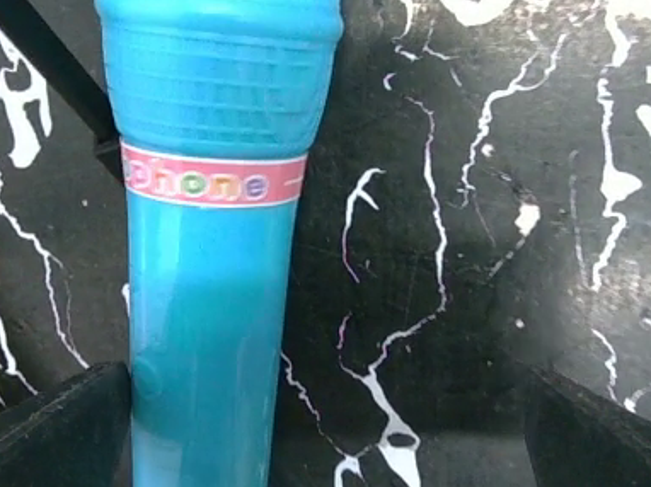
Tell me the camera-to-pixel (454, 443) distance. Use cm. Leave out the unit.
17.0

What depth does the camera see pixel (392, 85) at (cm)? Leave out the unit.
15.2

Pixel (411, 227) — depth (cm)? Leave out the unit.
15.9

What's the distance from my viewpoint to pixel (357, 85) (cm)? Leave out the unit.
15.3

